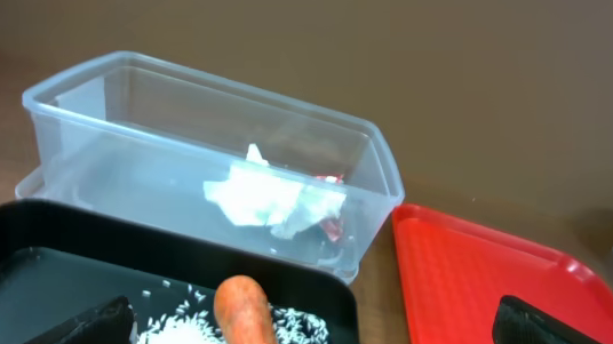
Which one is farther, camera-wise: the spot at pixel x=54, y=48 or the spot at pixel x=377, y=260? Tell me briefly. The spot at pixel x=54, y=48 is more distant.
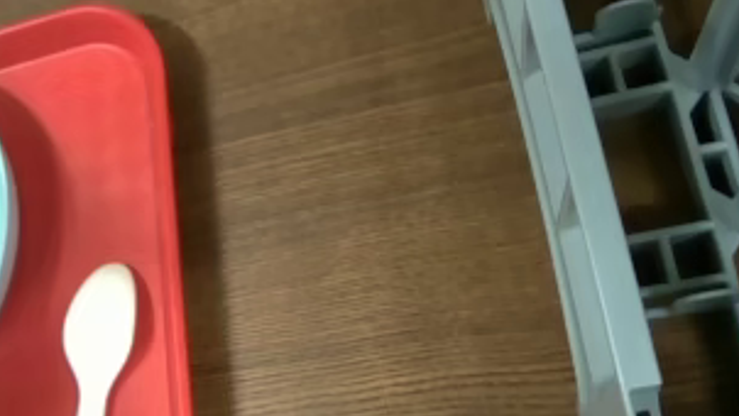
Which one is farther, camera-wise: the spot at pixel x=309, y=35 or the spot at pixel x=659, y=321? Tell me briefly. The spot at pixel x=309, y=35 is more distant.
